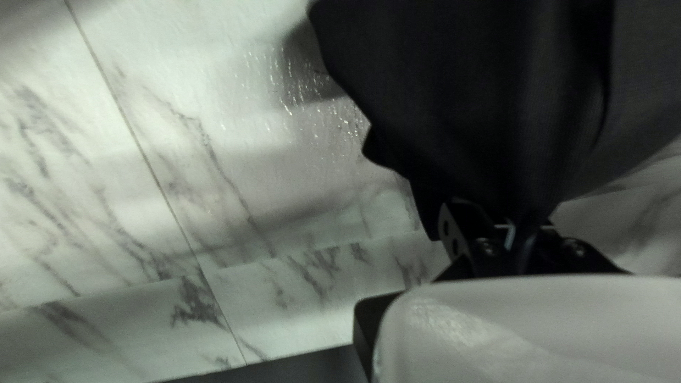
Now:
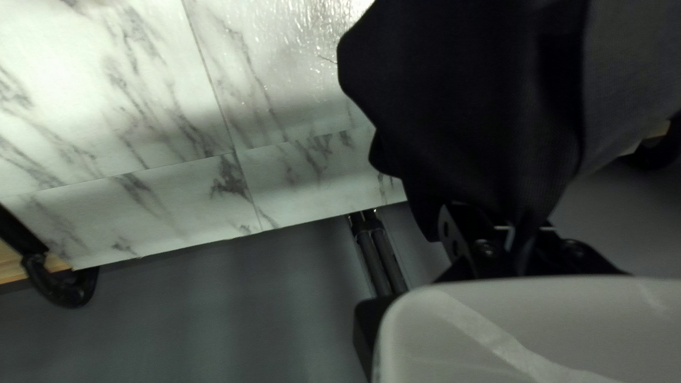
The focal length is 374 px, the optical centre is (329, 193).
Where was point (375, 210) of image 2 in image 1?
hidden
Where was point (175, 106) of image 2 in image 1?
[110, 217]
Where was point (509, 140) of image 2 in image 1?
moved
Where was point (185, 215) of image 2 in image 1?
[138, 349]
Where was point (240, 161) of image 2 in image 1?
[210, 283]
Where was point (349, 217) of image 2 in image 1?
hidden
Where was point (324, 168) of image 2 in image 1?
[329, 289]
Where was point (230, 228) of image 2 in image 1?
[202, 361]
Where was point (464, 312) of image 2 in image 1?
on the gripper
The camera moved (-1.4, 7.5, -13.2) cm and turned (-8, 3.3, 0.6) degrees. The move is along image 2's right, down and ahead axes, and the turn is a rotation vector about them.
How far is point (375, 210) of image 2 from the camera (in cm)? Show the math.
Match in image 1: hidden, so can't triangulate
Depth by eye ≈ 60.0 cm
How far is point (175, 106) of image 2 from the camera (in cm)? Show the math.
Match in image 1: (110, 217)
Lens distortion: small
Without the rotation = (110, 217) rotated by (8, -3.3, -0.6) degrees = (80, 167)
Disparity in x = 80 − 175 = -95 px
Pixels from centre = 80 − 329 = -249 px
Depth = (focal length × move right − pixels from centre × move ahead) / disparity = (374 × (-1.4) − (-249) × (-13.2)) / (-95) = (-523.6 − 3286.8) / (-95) = -3810.4 / (-95) = 40.1 cm
